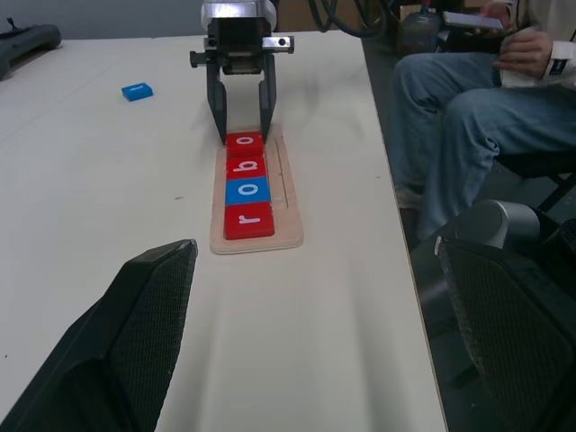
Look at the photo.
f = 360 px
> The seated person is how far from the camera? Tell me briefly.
Measured from the camera, the seated person is 949 millimeters away.
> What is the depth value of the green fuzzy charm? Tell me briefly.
I can't see the green fuzzy charm here.
